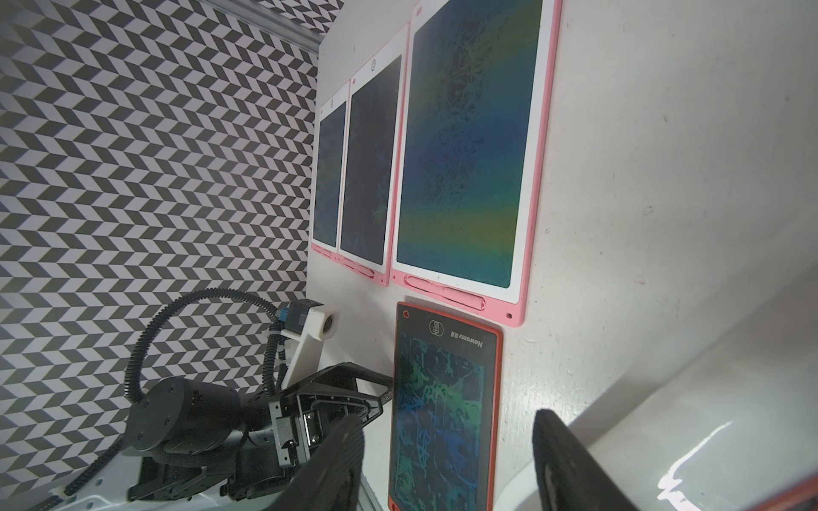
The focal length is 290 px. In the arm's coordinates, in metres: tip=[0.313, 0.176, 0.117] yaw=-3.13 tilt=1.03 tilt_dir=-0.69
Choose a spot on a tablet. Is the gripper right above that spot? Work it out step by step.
Tablet: at (447, 348)
Going straight down, the gripper lands at: (420, 424)
Offset right in the picture ≈ -0.105 m (measured in the arm's xy plane; from this camera angle, the point appears right of the landing spot)
Offset up in the picture ≈ 0.000 m
Picture right, in the arm's axes = (cos(yaw), sin(yaw)) = (cos(-3.13), sin(-3.13)) = (-1.000, -0.012)
Picture up, in the arm's axes = (-sin(yaw), cos(yaw)) = (0.012, -1.000)
Move = offset right × picture right + offset up × picture up = -0.105 × (-1.000, -0.012) + 0.000 × (0.012, -1.000) = (0.105, 0.001) m
New position = tip + move = (0.313, 0.176) + (0.105, 0.001) = (0.418, 0.177) m
Distance to move = √(0.105² + 0.001²) = 0.105 m
Lined up (within 0.02 m)? 0.105 ≥ 0.02, so no
